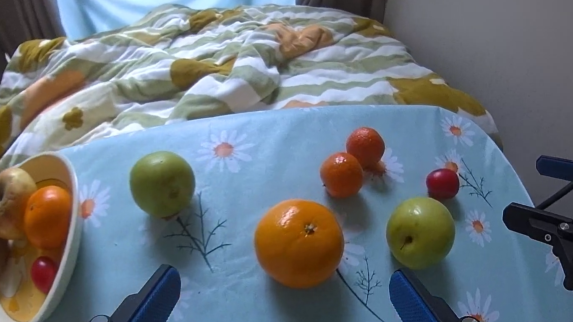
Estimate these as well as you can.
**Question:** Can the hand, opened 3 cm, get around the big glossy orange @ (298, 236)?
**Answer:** No.

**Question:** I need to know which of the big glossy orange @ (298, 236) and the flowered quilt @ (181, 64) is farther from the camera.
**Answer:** The flowered quilt.

